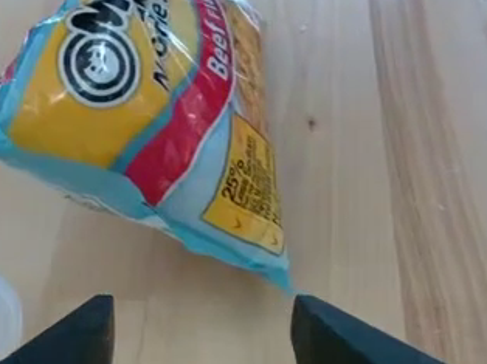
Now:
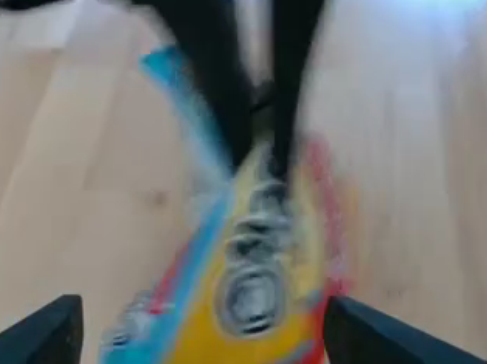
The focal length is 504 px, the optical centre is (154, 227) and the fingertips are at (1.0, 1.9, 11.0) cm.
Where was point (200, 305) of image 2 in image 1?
[44, 62]
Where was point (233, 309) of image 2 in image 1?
[83, 74]
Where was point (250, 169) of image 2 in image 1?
out of view
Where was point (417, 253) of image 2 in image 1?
[334, 90]
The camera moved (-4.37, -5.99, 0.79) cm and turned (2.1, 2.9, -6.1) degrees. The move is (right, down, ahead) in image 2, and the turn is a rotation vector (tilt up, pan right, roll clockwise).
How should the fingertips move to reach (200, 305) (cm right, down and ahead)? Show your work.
Match in image 1: (44, 62)
Lens distortion: small
Without the rotation = (44, 62) rotated by (-2.1, -2.9, 6.1) degrees = (36, 68)
Disparity in y = 68 - 305 = -237 px
Pixels from centre = 68 - 227 = -159 px
Depth = (focal length * move down - pixels from centre * move ahead) / disparity = (504 * (-5.99) - (-159) * 0.79) / (-237) = (-3018.96 - (-125.61)) / (-237) = -2893.35 / (-237) = 12.2 cm
Right of the camera = (x - centre x) * depth / focal length = (200 - 154) * 12.2 / 504 = 1.1 cm
Down from the camera = (y - centre y) * depth / focal length = (305 - 227) * 12.2 / 504 = 1.9 cm
Offset = (right, down, depth) - fingertips = (1.1, 1.9, 12.2) - (1.0, 1.9, 11.0) = (0.1, 0.0, 1.2) cm
Is that point where the fingertips would close? maybe
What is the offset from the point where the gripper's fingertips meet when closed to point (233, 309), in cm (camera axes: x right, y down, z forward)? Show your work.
Match in image 1: (83, 74)
Lens distortion: small
Without the rotation = (83, 74) rotated by (-2.1, -2.9, 6.1) degrees = (73, 85)
Disparity in y = 85 - 309 = -224 px
Pixels from centre = 85 - 227 = -142 px
Depth = (focal length * move down - pixels from centre * move ahead) / disparity = (504 * (-5.99) - (-142) * 0.79) / (-224) = (-3018.96 - (-112.18)) / (-224) = -2906.78 / (-224) = 13.0 cm
Right of the camera = (x - centre x) * depth / focal length = (233 - 154) * 13.0 / 504 = 2.0 cm
Down from the camera = (y - centre y) * depth / focal length = (309 - 227) * 13.0 / 504 = 2.1 cm
Offset = (right, down, depth) - fingertips = (2.0, 2.1, 13.0) - (1.0, 1.9, 11.0) = (1.0, 0.2, 2.0) cm
Is that point where the fingertips would close? no
